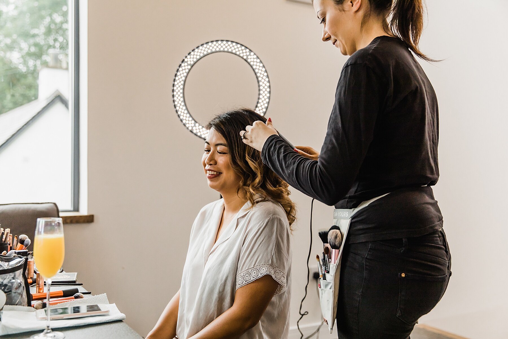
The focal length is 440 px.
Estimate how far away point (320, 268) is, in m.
1.144
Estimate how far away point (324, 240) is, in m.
1.160
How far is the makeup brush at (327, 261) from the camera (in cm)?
110.4
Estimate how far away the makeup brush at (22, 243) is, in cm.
139.0
